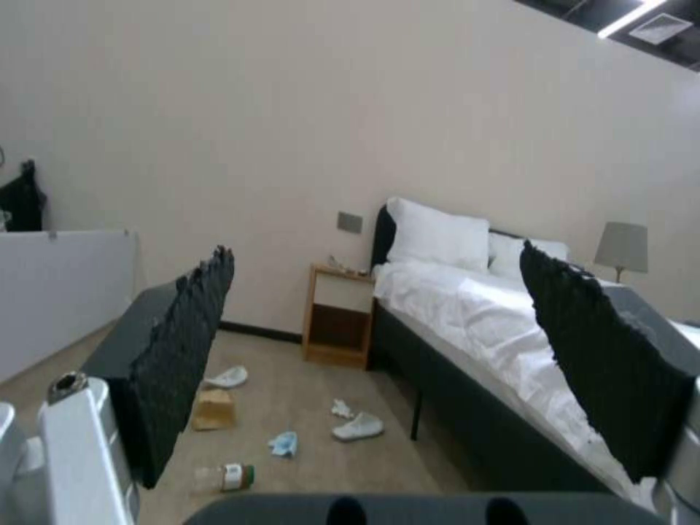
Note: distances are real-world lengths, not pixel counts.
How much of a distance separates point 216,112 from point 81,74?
0.795m

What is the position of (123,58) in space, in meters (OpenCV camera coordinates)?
(-1.402, -0.952, 2.182)

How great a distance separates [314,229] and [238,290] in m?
0.601

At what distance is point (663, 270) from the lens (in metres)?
2.987

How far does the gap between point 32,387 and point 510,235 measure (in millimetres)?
2815

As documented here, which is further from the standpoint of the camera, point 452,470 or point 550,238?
point 550,238

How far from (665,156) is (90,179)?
4268mm

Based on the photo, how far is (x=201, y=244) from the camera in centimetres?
233.7

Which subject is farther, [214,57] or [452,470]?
[214,57]

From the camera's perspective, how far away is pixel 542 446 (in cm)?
87.4

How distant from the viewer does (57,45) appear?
211.5cm

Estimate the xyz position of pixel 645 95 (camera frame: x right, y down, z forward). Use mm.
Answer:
(2343, -999, 2796)

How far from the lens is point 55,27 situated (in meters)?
2.106

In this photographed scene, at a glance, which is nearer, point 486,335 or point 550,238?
point 486,335

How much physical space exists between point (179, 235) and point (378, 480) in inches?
69.65

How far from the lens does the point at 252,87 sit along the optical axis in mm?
2332

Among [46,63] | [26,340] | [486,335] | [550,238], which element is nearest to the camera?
[486,335]

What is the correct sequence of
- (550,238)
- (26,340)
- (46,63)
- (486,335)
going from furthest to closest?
(550,238), (46,63), (26,340), (486,335)

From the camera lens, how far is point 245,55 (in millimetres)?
2306

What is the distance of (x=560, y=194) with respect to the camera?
2.759 meters

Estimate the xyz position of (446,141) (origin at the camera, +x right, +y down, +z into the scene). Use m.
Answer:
(0.700, -0.664, 2.577)

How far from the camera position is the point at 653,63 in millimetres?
2776

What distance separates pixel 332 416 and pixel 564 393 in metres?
1.038
